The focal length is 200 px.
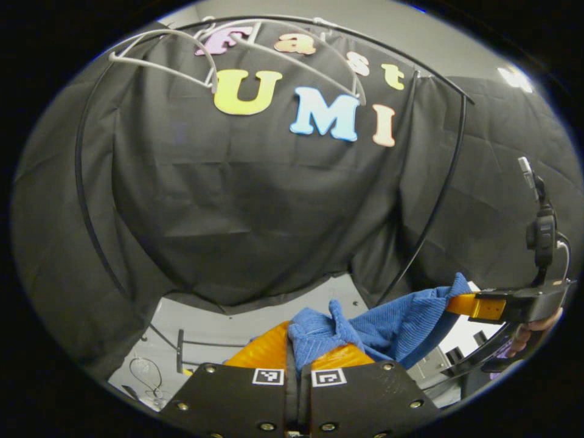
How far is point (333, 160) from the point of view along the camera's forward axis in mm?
802

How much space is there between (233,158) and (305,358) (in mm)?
763

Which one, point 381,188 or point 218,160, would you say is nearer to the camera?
point 218,160

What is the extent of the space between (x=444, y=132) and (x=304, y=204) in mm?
959

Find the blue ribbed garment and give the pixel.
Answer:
[389,328]

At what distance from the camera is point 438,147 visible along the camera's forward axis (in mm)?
779

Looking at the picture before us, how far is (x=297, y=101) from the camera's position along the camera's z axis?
67.5 cm

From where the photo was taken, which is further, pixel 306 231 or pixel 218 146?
pixel 306 231

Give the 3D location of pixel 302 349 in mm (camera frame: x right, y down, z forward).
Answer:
(5, 83, 86)

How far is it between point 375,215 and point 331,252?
30.6cm

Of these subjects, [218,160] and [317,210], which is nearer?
[218,160]

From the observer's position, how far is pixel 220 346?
65.7cm

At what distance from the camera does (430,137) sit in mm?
771

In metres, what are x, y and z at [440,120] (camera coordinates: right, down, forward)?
(0.839, -0.647, 0.724)

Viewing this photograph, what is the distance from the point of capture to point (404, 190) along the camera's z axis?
2.862 feet

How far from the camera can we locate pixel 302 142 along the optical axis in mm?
742

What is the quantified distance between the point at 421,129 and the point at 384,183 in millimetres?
426

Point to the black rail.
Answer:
[444,79]

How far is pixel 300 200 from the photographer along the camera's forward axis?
0.826 metres
